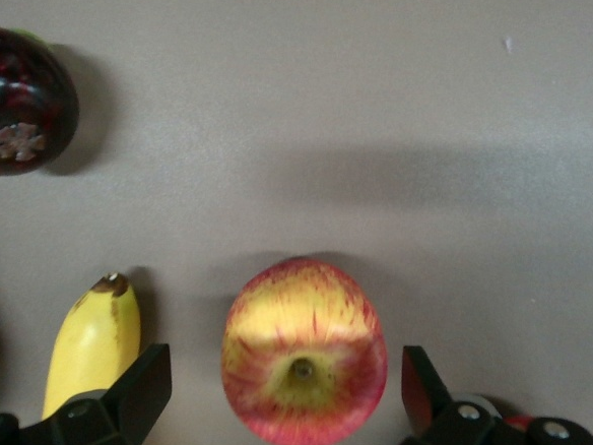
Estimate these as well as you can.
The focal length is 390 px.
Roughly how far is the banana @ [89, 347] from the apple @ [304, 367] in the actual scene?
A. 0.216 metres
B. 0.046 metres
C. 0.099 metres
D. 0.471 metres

C. 0.099 metres

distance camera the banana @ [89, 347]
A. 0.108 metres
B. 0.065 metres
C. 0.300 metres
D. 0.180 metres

D. 0.180 metres

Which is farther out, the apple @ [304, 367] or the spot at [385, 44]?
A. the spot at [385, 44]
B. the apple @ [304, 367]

A. the spot at [385, 44]

